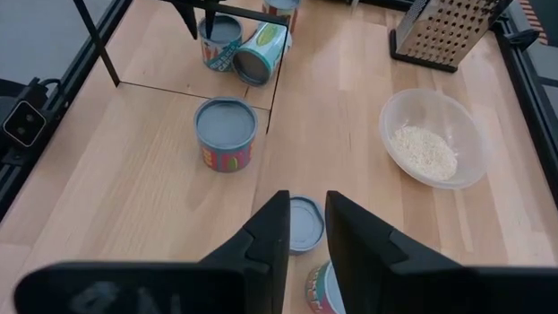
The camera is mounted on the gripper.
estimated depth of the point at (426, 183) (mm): 378
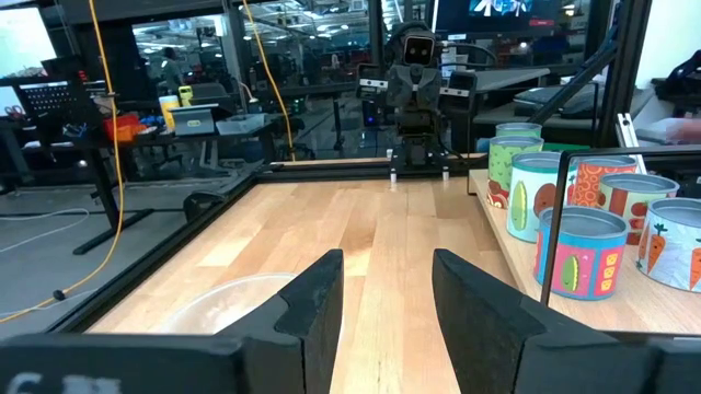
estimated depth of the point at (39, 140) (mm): 2105
